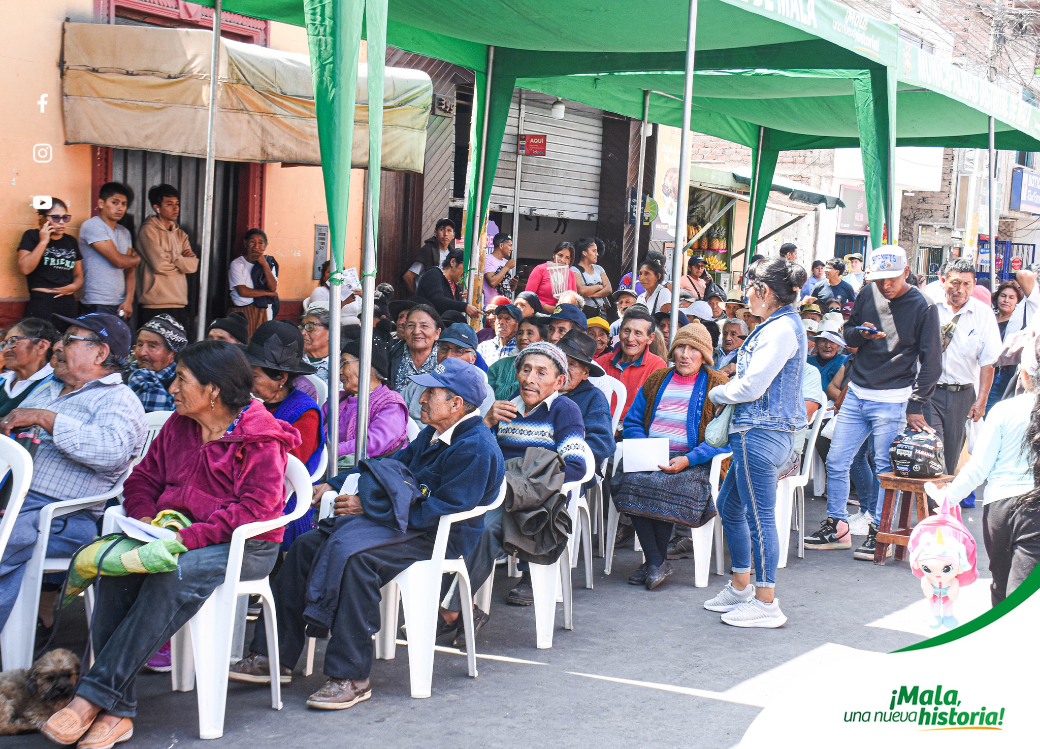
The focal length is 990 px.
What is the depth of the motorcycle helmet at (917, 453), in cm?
578.1
